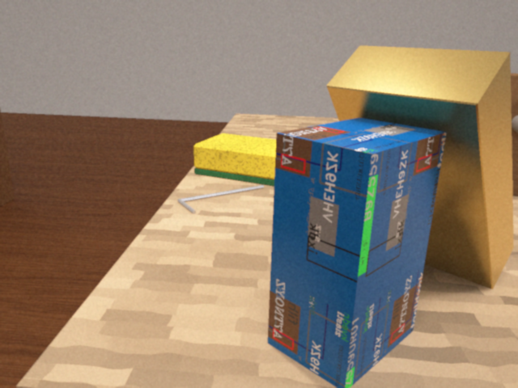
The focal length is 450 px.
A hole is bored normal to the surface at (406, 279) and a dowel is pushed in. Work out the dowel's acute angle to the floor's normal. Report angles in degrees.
90°.
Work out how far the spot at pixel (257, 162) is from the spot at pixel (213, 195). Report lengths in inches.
2.2 inches.
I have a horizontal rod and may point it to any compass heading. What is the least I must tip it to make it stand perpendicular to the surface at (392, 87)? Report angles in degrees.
54°.
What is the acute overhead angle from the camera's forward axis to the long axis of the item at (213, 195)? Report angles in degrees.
57°.
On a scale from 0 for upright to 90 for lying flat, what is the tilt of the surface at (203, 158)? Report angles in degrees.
0°.
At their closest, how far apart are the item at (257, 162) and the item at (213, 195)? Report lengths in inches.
0.3 inches.
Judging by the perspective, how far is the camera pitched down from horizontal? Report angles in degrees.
19°.
